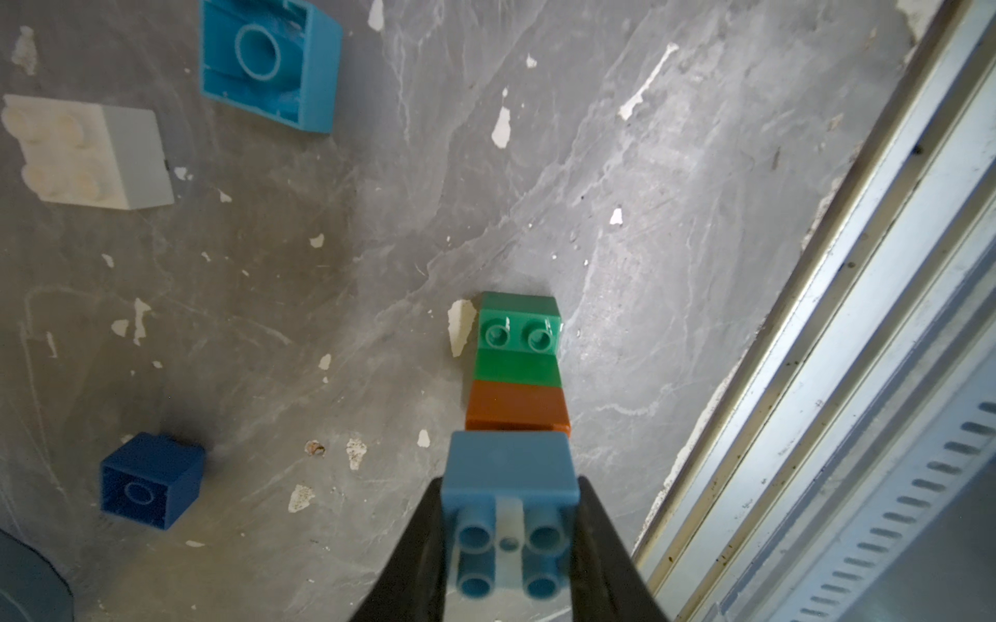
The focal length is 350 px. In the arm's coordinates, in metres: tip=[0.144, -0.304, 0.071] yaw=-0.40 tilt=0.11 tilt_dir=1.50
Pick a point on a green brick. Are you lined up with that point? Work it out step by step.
Green brick: pixel (520, 320)
Where the gripper would land: (500, 498)
Offset right in the picture: about 0.005 m
Offset up in the picture: about 0.028 m
Picture right, in the arm's axes = (cos(yaw), sin(yaw)) = (cos(-0.40), sin(-0.40)) = (0.921, -0.389)
Picture up, in the arm's axes = (-sin(yaw), cos(yaw)) = (0.389, 0.921)
Move = offset right * picture right + offset up * picture up = 0.005 * (0.921, -0.389) + 0.028 * (0.389, 0.921) = (0.015, 0.024) m
Target = tip + move = (0.144, -0.304) + (0.015, 0.024) = (0.159, -0.280) m
Distance to move = sqrt(0.015^2 + 0.024^2) = 0.028 m
Lined up (within 0.02 m)? 0.028 >= 0.02, so no
